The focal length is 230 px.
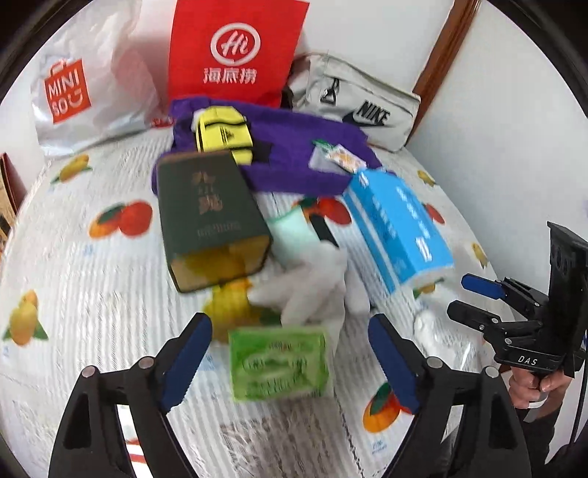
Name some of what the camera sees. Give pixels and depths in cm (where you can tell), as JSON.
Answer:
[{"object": "green tissue pack", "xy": [279, 364], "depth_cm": 14.2}, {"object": "Miniso plastic bag", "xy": [84, 88]}, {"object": "red paper bag", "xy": [235, 52]}, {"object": "grey Nike bag", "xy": [364, 107], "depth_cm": 39.1}, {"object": "purple cloth", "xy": [294, 154], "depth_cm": 33.3}, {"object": "dark green box", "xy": [210, 217], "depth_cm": 15.5}]

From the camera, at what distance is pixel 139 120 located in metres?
0.265

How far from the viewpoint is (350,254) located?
0.849 ft

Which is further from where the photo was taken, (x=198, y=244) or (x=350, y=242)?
(x=350, y=242)

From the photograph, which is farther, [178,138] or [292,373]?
[178,138]

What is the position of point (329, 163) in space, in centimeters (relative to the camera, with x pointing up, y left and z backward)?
(14.3, -6.1, -32.6)

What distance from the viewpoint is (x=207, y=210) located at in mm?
157

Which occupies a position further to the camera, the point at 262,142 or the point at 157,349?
the point at 262,142

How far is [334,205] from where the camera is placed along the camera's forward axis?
299mm

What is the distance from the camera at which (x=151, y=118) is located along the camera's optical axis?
296 millimetres

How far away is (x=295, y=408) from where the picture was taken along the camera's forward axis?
15.1 cm

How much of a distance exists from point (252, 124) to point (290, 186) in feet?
0.597

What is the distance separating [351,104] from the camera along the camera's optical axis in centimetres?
38.3

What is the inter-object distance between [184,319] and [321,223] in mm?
188

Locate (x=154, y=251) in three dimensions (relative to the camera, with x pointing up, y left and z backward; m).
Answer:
(0.004, 0.132, -0.192)

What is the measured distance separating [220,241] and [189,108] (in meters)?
0.313

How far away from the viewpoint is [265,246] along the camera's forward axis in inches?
6.87

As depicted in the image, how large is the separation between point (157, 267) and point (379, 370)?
9.17 inches
